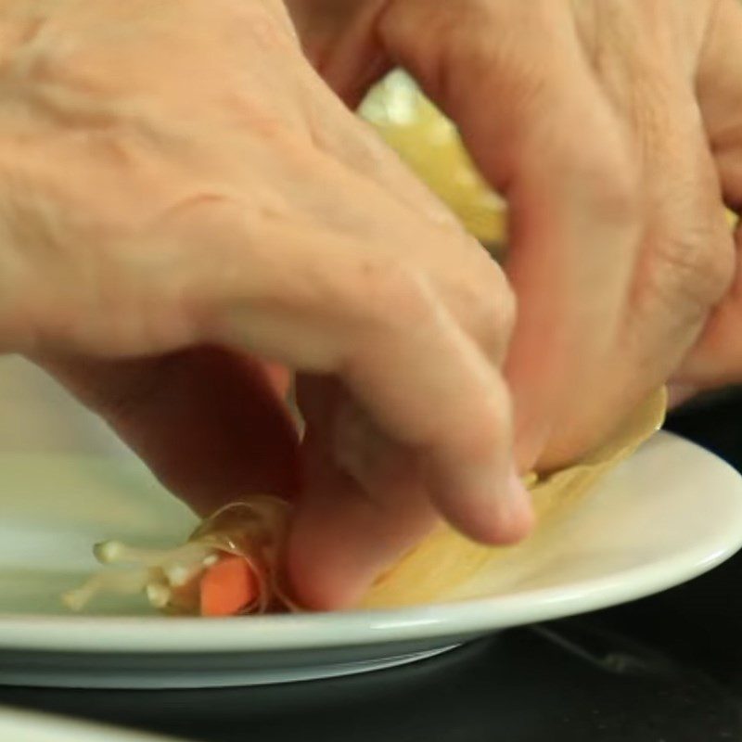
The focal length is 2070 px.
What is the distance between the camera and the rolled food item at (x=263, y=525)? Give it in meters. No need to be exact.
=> Approximately 0.40 meters.
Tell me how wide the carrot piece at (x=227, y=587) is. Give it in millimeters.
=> About 10 millimeters.
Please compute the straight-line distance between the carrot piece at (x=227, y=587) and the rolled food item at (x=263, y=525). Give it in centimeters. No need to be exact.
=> That's roughly 2 centimeters.
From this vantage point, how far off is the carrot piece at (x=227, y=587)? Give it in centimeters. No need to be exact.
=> It's roughly 38 centimeters from the lens.
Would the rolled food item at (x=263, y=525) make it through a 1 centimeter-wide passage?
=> no
